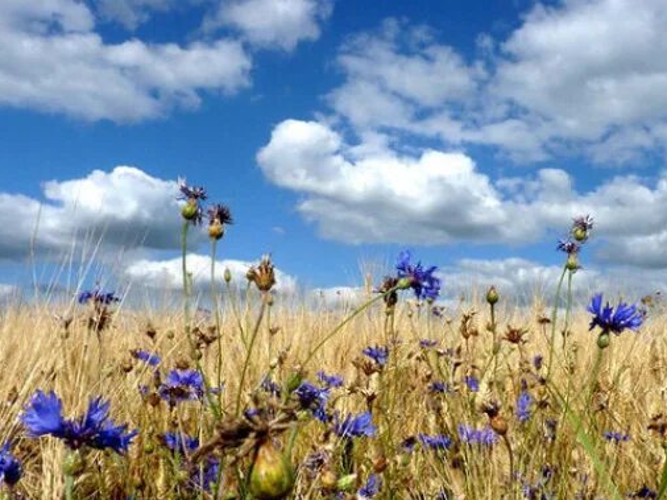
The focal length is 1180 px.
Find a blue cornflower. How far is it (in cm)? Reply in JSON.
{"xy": [75, 429], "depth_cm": 40.0}
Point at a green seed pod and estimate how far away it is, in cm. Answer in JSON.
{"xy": [272, 475], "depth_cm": 29.5}
